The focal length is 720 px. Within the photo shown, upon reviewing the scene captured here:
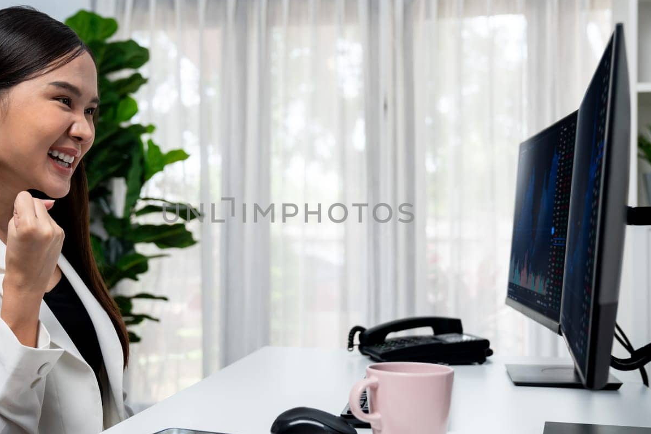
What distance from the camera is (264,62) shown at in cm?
306

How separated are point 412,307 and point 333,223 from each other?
0.48 metres

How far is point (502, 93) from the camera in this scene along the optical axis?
2938mm

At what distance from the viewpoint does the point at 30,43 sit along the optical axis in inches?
44.4

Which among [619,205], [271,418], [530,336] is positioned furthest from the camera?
[530,336]

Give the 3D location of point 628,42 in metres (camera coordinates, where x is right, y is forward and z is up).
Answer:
(1.00, 2.42, 0.58)

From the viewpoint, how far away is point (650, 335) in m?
2.30

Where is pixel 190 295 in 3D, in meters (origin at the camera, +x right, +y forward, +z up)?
(-0.59, 3.12, -0.34)

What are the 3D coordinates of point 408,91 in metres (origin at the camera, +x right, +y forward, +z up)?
(0.34, 3.00, 0.52)

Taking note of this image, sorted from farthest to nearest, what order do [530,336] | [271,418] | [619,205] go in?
[530,336], [271,418], [619,205]

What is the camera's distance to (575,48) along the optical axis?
9.50 ft

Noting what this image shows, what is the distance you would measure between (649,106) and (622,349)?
0.91 m

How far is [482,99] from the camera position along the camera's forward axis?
2.95 m

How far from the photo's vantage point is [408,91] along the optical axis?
3003 mm

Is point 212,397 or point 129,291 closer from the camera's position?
point 212,397

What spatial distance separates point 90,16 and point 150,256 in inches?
39.6

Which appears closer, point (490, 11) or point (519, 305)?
point (519, 305)

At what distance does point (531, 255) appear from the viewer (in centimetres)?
133

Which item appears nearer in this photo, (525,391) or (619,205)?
(619,205)

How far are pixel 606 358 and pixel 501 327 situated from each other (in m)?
2.42

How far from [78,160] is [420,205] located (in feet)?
6.17

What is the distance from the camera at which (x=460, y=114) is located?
9.62ft

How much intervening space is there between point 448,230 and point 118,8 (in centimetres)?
174
